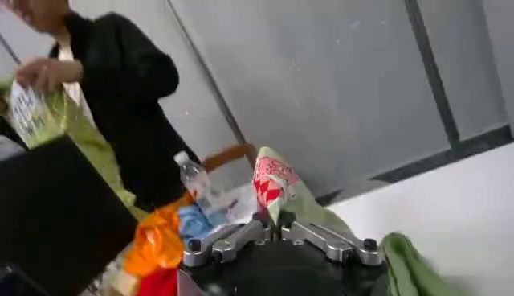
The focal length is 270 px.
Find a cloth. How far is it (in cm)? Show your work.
Location: (156, 251)
Endpoints: (136, 229), (180, 238)
Size in pixels = sqrt((180 - 136)^2 + (238 - 229)^2) = 45 px
Physical size ≈ 10.7 cm
Distance from the camera = focal length * physical size / size in pixels = 270 * 10.7 / 45 = 64.2 cm
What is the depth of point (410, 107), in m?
1.641
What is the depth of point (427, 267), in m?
0.332
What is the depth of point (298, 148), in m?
1.853
